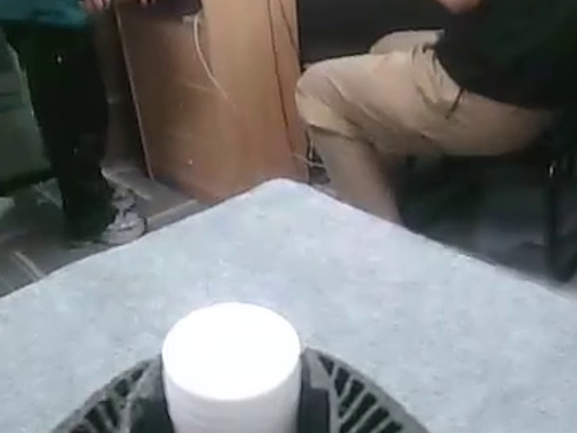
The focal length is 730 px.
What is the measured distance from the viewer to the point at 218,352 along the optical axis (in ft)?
0.398

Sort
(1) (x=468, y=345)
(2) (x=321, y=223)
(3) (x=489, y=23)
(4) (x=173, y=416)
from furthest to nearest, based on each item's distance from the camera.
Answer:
1. (3) (x=489, y=23)
2. (2) (x=321, y=223)
3. (1) (x=468, y=345)
4. (4) (x=173, y=416)

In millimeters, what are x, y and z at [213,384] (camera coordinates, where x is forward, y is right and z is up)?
(114, -12, -27)

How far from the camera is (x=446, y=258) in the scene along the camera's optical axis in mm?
614

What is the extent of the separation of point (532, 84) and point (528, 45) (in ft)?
0.237

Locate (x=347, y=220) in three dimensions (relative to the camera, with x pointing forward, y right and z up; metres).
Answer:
(0.688, 0.055, -0.004)

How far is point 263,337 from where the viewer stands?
12.5cm

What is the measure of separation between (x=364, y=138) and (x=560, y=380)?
104.1 cm

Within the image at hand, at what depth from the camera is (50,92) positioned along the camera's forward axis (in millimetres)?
1788

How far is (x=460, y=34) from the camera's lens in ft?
4.277

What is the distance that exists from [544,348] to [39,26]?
59.17 inches

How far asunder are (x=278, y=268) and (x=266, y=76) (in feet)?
4.304

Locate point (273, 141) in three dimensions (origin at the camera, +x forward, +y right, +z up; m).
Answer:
(1.937, -0.040, 0.196)

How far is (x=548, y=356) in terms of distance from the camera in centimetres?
49.0

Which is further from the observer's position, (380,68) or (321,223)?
(380,68)

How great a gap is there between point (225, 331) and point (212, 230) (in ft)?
1.843

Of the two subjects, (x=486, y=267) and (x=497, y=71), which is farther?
(x=497, y=71)

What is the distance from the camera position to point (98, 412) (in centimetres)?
11.1

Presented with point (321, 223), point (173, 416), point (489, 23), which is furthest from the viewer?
point (489, 23)

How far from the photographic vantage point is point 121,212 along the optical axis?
6.669 ft

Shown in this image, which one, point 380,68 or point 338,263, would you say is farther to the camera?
point 380,68

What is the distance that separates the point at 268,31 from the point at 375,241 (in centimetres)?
127.6

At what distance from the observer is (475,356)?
1.623 ft
